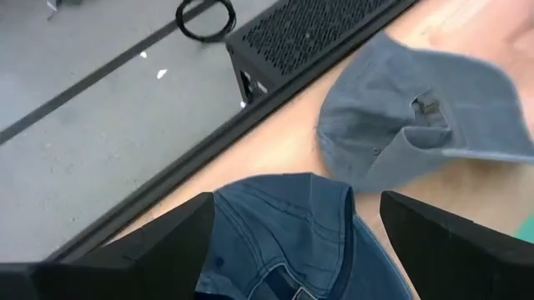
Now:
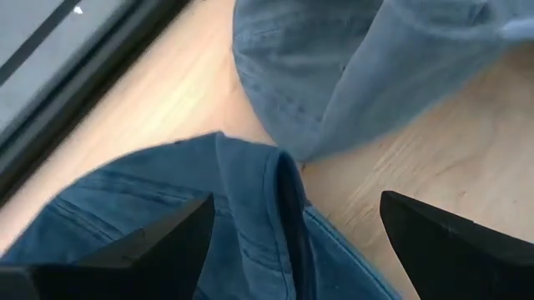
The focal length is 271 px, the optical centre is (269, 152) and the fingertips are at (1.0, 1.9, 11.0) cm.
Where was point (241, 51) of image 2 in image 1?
[323, 132]
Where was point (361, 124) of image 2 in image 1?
[385, 180]
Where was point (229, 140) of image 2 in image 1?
[317, 177]
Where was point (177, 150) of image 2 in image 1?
[284, 179]
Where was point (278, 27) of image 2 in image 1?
[343, 124]
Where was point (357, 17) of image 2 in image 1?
[385, 127]
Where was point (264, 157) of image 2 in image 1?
[341, 188]
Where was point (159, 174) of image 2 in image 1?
[272, 190]
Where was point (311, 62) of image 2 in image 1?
[359, 145]
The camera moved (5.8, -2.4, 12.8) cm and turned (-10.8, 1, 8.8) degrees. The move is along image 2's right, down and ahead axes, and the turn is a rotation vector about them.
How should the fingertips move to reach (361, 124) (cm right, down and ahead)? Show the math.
Match in image 1: (385, 180)
Lens distortion: small, but the shift is too small to rely on once the turn is undone
Estimated depth: about 11.9 cm
Right of the camera = (x - centre x) * depth / focal length = (361 - 269) * 11.9 / 271 = 4.0 cm
Down from the camera = (y - centre y) * depth / focal length = (124 - 152) * 11.9 / 271 = -1.2 cm
From the fingertips = (right, down, depth) - fingertips = (4.0, -1.2, 11.9) - (1.0, 1.9, 11.0) = (3.0, -3.1, 0.9) cm
Between the fingers? no
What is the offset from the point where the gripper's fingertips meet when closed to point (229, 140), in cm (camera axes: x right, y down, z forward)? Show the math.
Match in image 1: (317, 177)
Lens distortion: small
Without the rotation = (317, 177) rotated by (10.8, -1, -8.8) degrees = (312, 119)
Shift in x = 312 - 229 = 83 px
Pixels from centre = 312 - 269 = 43 px
Depth = (focal length * move right - pixels from centre * move ahead) / shift = (271 * 5.8 - 43 * 12.8) / 83 = (1571.8 - 550.4) / 83 = 1021.4 / 83 = 12.3 cm
Right of the camera = (x - centre x) * depth / focal length = (229 - 269) * 12.3 / 271 = -1.8 cm
Down from the camera = (y - centre y) * depth / focal length = (140 - 152) * 12.3 / 271 = -0.5 cm
From the fingertips = (right, down, depth) - fingertips = (-1.8, -0.5, 12.3) - (1.0, 1.9, 11.0) = (-2.8, -2.4, 1.3) cm
Between the fingers? no
